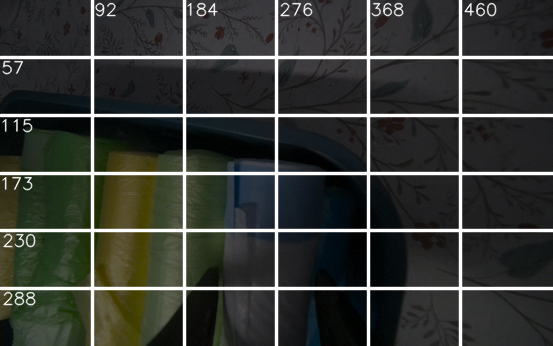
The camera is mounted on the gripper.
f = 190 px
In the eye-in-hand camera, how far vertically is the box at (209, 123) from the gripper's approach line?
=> Up: 6.3 centimetres
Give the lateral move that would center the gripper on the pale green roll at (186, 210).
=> Left: 4.1 centimetres
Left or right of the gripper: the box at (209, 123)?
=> Left
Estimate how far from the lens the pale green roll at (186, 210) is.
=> Roughly 9.4 centimetres
